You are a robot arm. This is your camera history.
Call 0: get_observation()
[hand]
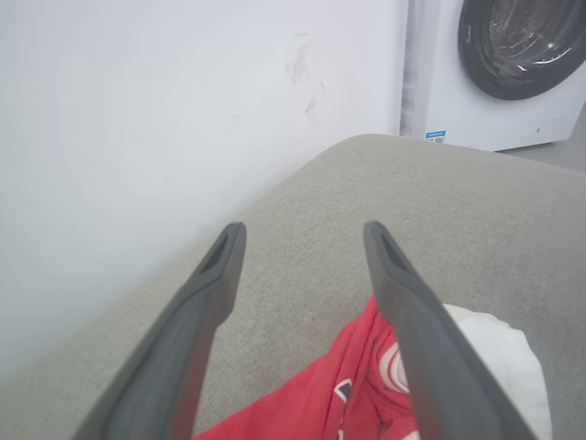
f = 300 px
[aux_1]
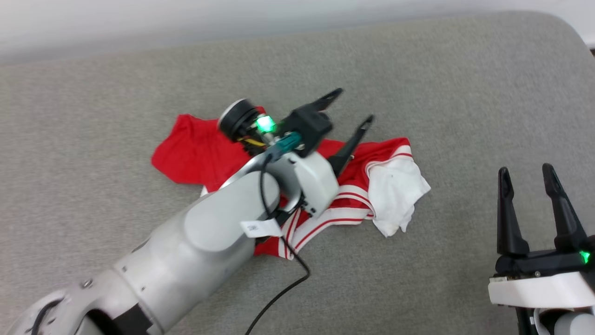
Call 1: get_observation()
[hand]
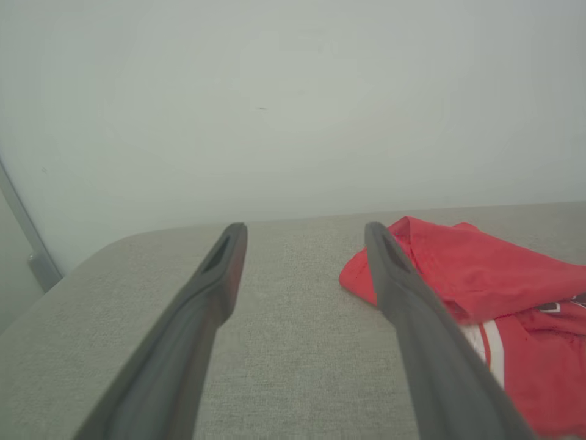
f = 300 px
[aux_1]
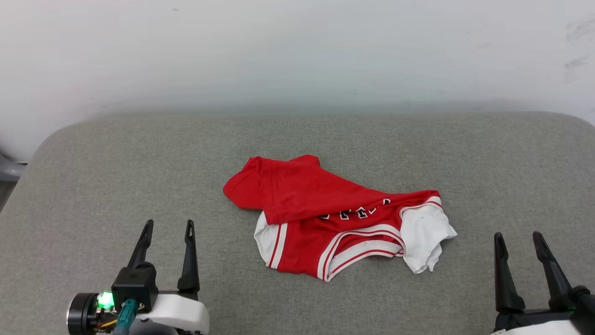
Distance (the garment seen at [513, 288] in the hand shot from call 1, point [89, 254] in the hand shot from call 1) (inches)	35.5
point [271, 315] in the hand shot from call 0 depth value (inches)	10.6
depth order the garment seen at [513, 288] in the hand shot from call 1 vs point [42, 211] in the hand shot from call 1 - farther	point [42, 211] in the hand shot from call 1
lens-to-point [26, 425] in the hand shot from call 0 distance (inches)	9.0
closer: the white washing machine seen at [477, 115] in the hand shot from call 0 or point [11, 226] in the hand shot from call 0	point [11, 226] in the hand shot from call 0
